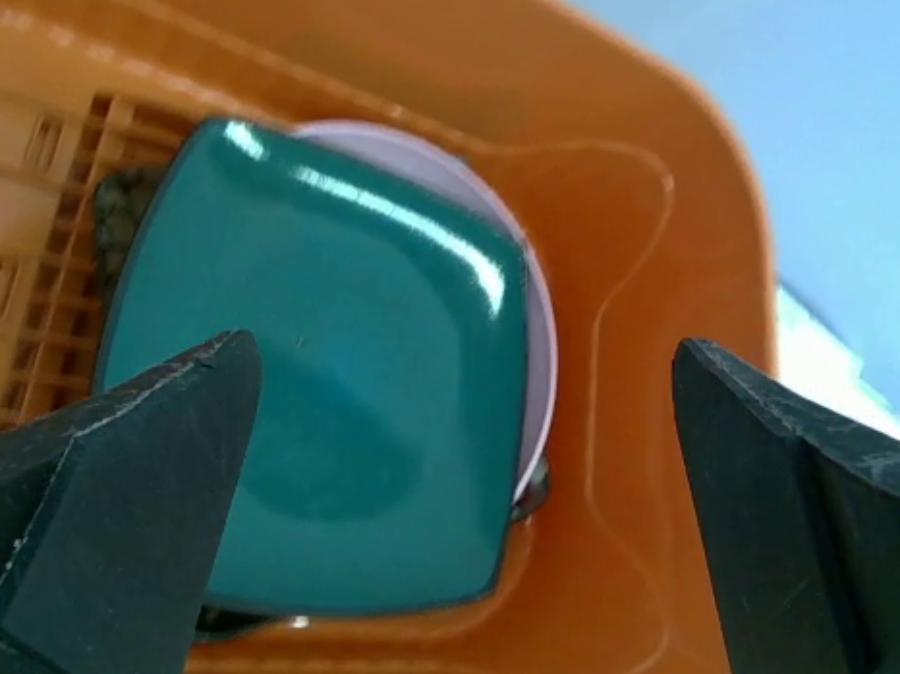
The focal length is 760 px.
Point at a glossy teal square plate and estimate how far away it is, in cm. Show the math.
Pixel: (377, 294)
Edge pixels: (277, 613), (347, 157)
Apparent span = √((347 - 277)² + (613 - 157)²) = 461 px
Actual span ≈ 18.1 cm
Depth = focal length · actual span / apparent span = 760 · 18.1 / 461 = 29.8 cm
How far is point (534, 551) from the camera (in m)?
0.392
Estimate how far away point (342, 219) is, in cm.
31.6
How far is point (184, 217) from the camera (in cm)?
27.8
